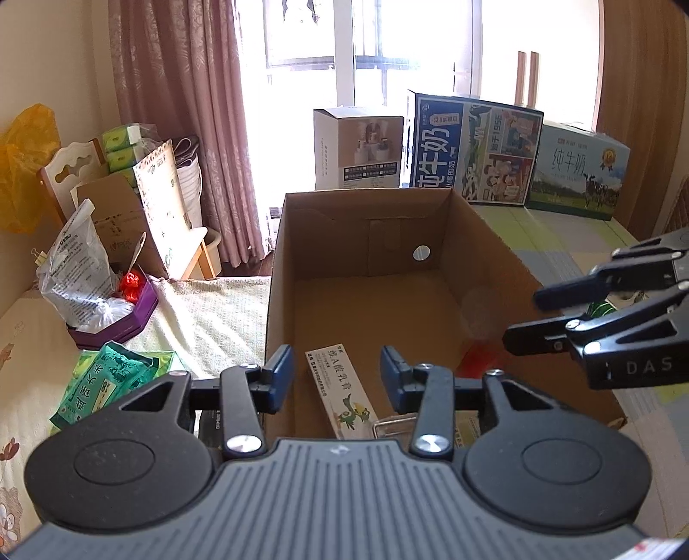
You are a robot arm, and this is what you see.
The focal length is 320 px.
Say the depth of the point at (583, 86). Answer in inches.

Close to 23.0 inches.

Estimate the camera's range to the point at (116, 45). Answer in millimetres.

Its depth is about 1028 millimetres.

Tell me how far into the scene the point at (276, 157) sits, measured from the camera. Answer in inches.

About 66.9 inches.

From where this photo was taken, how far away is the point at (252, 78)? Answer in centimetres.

Approximately 131.0 centimetres.

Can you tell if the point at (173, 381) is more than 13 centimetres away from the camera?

No

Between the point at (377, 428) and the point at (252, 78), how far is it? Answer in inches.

Just about 62.0 inches.

